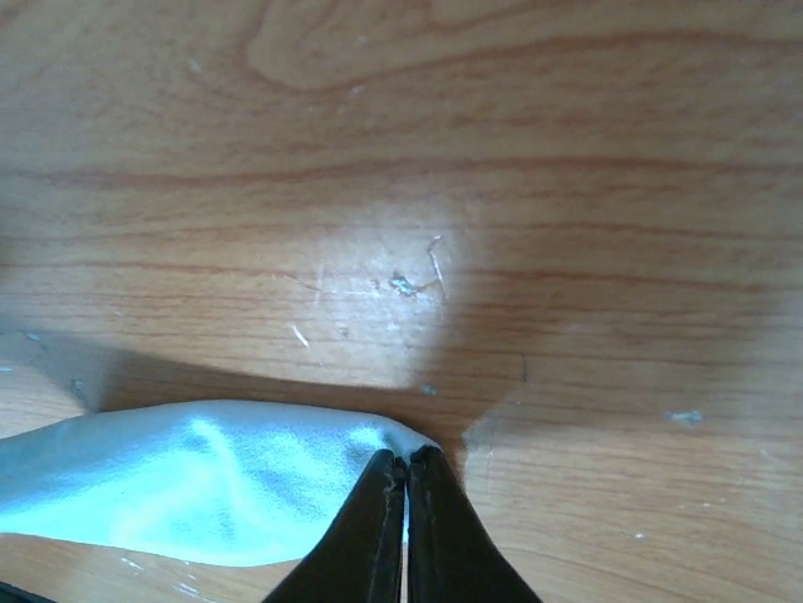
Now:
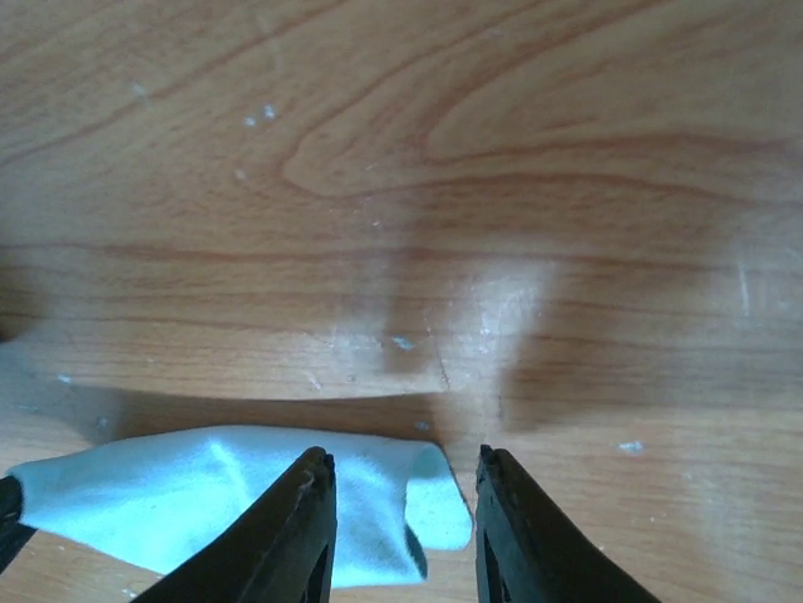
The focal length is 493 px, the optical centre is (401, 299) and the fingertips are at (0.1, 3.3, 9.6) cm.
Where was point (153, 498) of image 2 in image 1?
[124, 482]
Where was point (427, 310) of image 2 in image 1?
[434, 242]
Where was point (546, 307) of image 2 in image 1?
[588, 233]
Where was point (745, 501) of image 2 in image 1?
out of view
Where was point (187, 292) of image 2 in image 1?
[148, 228]
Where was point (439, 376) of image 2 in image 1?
[449, 328]
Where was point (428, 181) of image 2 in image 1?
[434, 58]
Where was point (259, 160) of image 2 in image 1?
[215, 43]
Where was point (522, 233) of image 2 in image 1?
[559, 129]
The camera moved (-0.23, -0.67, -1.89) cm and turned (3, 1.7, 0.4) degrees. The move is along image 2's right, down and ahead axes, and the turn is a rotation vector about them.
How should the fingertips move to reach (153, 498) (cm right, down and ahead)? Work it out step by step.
Same point in image 1: (124, 482)
Lens distortion: small
With the camera's turn undone = (124, 482) rotated by (-3, -1.7, -0.4) degrees = (100, 518)
Parallax in x = 100 − 153 = -53 px
Pixels from centre = 100 − 401 = -301 px
Depth = (focal length × move right − pixels from centre × move ahead) ÷ parallax = (493 × (-0.23) − (-301) × (-1.89)) ÷ (-53) = (-113.39 − 568.89) ÷ (-53) = -682.28 ÷ (-53) = 12.9 cm
Right of the camera = (x − centre x) × depth ÷ focal length = (153 − 401) × 12.9 ÷ 493 = -6.5 cm
Down from the camera = (y − centre y) × depth ÷ focal length = (498 − 299) × 12.9 ÷ 493 = 5.2 cm
Offset = (right, down, depth) − fingertips = (-6.5, 5.2, 12.9) − (0.1, 3.3, 9.6) = (-6.6, 1.9, 3.3) cm
If I closed now, would that point be between the fingertips? no
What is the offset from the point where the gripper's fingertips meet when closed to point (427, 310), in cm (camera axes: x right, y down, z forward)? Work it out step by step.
Same point in image 1: (434, 242)
Lens distortion: small
With the camera's turn undone = (434, 242) rotated by (-3, -1.7, -0.4) degrees = (419, 268)
Parallax in y = 268 − 310 = -42 px
Pixels from centre = 268 − 299 = -31 px
Depth = (focal length × move down − pixels from centre × move ahead) ÷ parallax = (493 × (-0.67) − (-31) × (-1.89)) ÷ (-42) = (-330.31 − 58.59) ÷ (-42) = -388.9 ÷ (-42) = 9.3 cm
Right of the camera = (x − centre x) × depth ÷ focal length = (427 − 401) × 9.3 ÷ 493 = 0.5 cm
Down from the camera = (y − centre y) × depth ÷ focal length = (310 − 299) × 9.3 ÷ 493 = 0.2 cm
Offset = (right, down, depth) − fingertips = (0.5, 0.2, 9.3) − (0.1, 3.3, 9.6) = (0.4, -3.1, -0.3) cm
If I closed now, would that point be between the fingertips? no
